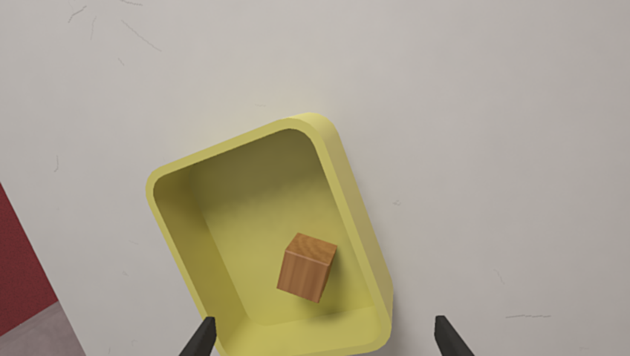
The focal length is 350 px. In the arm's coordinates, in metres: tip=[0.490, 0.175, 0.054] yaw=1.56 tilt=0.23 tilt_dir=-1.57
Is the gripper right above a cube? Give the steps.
Cube: at (306, 267)
Where the gripper would land: (345, 262)
Gap right in the picture ≈ -0.016 m
Gap up in the picture ≈ 0.007 m
Picture right, in the arm's axes = (cos(yaw), sin(yaw)) = (cos(1.56), sin(1.56)) = (0.011, 1.000)
Picture up, in the arm's axes = (-sin(yaw), cos(yaw)) = (-1.000, 0.011)
Move = gap right × picture right + gap up × picture up = -0.016 × (0.011, 1.000) + 0.007 × (-1.000, 0.011) = (-0.007, -0.016) m
Target = tip + move = (0.490, 0.175) + (-0.007, -0.016) = (0.483, 0.159) m
Length of the move = √((-0.007)² + (-0.016)²) = 0.017 m
Lined up (within 0.02 m)? 0.017 < 0.02, so yes
